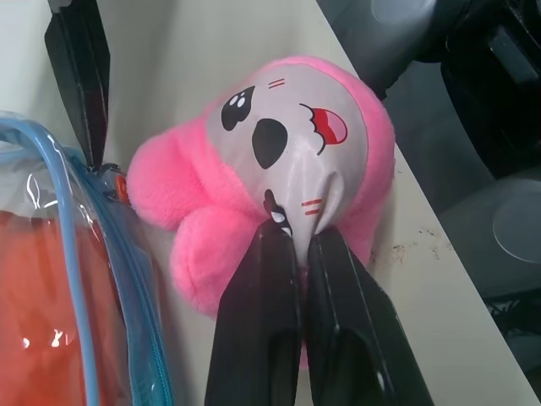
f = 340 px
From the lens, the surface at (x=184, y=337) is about 125 mm away.
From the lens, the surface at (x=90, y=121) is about 126 mm away.
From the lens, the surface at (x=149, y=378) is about 116 mm away.
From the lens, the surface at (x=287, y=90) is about 96 mm away.
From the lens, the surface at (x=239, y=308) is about 62 mm away.
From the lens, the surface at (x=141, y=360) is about 115 mm away.
